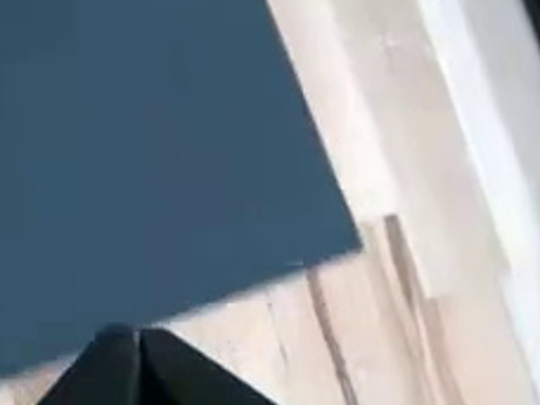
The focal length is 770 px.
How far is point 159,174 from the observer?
12.10 inches

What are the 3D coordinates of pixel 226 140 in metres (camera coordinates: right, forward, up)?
(-0.019, 0.322, 0.025)

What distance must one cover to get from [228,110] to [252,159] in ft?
0.075

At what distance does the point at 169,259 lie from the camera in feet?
0.988

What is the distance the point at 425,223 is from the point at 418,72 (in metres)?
0.068

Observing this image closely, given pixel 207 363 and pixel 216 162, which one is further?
pixel 216 162

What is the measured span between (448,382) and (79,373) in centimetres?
27.8

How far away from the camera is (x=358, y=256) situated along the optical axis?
33.6 cm

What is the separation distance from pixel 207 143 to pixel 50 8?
0.084 metres

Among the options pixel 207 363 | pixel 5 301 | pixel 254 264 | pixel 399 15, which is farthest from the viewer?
pixel 399 15

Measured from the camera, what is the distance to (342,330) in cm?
32.5

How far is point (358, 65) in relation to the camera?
35.5 cm

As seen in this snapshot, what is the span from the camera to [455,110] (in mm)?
370

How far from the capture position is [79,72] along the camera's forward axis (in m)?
0.303

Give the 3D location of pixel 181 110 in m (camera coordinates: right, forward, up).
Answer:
(-0.037, 0.317, 0.038)

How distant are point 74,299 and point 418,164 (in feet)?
0.531

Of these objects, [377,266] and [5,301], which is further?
[377,266]

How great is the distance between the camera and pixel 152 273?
11.70 inches

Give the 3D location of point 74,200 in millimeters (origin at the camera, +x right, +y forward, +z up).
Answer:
(-75, 290, 1)

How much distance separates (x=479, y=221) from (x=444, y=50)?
0.255 feet

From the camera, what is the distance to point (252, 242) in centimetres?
31.7

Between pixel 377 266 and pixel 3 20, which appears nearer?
pixel 3 20

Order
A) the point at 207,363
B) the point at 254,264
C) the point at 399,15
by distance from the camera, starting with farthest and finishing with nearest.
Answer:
the point at 399,15, the point at 254,264, the point at 207,363
